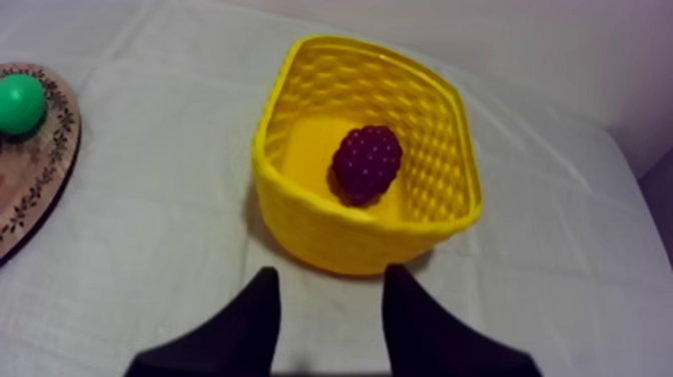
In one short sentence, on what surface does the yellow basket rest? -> The yellow basket rests on a flat surface with a white covering.
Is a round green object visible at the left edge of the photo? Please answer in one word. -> Yes
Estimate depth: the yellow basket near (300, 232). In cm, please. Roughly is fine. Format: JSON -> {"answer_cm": 28}
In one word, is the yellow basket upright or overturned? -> Upright
